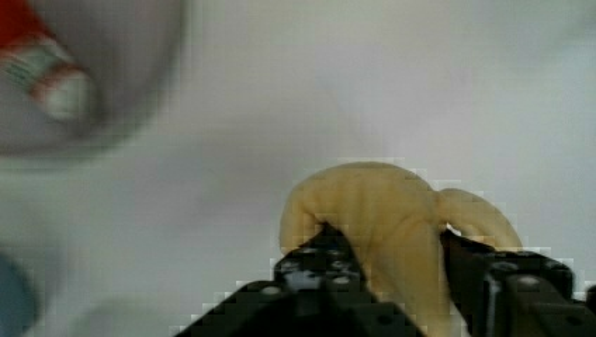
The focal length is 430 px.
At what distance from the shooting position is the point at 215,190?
30.0 centimetres

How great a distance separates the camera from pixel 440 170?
0.297 meters

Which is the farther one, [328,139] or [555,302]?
[328,139]

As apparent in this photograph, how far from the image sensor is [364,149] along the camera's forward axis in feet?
0.976

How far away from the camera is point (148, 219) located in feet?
0.986

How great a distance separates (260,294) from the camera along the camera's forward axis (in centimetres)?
10.4

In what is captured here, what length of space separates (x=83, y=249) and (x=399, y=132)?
0.760ft

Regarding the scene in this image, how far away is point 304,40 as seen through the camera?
0.302 metres

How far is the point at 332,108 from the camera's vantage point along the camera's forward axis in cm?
29.9

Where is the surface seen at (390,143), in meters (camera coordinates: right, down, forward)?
(0.058, -0.014, 0.298)

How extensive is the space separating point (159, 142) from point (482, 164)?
0.222 meters

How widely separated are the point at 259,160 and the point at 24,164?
164 mm

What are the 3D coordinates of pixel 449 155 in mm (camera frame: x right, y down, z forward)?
(98, -6, 297)

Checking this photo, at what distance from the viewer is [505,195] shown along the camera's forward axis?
29.1 cm

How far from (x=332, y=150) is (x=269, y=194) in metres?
0.053

